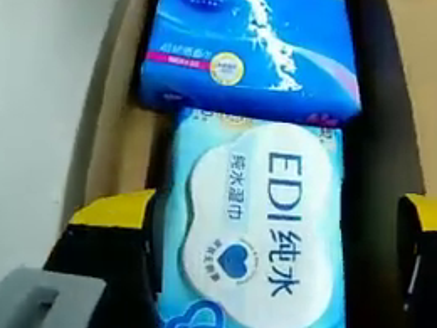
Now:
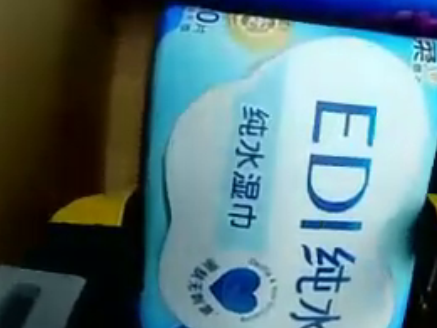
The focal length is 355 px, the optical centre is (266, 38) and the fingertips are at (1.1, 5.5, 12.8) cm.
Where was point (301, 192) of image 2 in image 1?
[266, 198]
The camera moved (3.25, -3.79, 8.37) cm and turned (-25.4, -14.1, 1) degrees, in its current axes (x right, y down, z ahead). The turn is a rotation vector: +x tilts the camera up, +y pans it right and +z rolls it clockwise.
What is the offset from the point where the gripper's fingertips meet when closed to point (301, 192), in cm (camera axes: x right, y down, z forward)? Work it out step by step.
Match in image 1: (266, 198)
Lens distortion: large, but it has little effect on this depth
Without the rotation = (266, 198) rotated by (25.4, 14.1, -1) degrees = (354, 32)
Parallax in y = 32 − 192 = -160 px
Pixels from centre = 32 − 38 = -6 px
Depth = (focal length × move down − pixels from centre × move ahead) ÷ parallax = (355 × (-3.79) − (-6) × 8.37) ÷ (-160) = (-1345.45 − (-50.22)) ÷ (-160) = -1295.23 ÷ (-160) = 8.1 cm
Right of the camera ≈ 0.9 cm
Down from the camera ≈ 3.8 cm
From the fingertips = (right, down, depth) − fingertips = (0.9, 3.8, 8.1) − (1.1, 5.5, 12.8) = (-0.2, -1.7, -4.7) cm
Is that point where the fingertips would close? maybe
